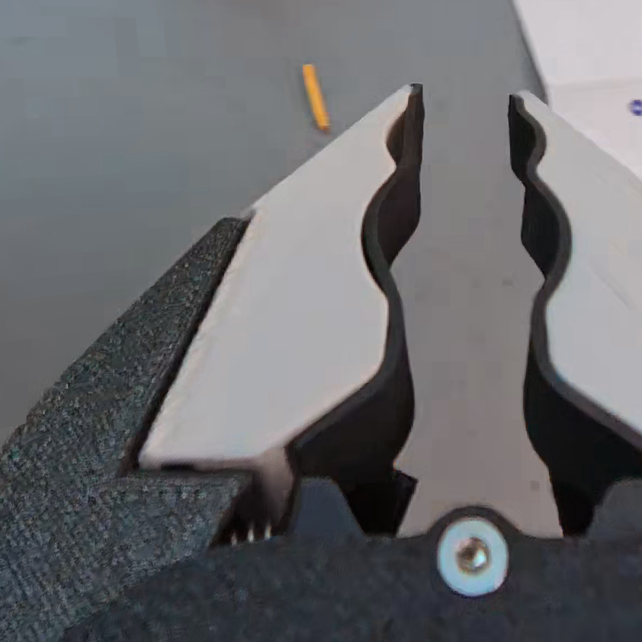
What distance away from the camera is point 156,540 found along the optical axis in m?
0.069

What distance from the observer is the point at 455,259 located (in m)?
0.203

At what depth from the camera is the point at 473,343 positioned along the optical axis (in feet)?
0.652

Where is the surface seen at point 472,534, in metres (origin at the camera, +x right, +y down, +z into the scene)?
(0.014, 0.018, 0.058)

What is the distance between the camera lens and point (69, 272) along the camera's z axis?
8.37 inches

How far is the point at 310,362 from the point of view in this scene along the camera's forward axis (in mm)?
79

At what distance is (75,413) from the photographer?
3.17 inches

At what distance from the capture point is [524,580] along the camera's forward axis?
0.180ft

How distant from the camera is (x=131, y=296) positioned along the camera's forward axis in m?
0.210

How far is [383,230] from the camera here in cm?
10.0
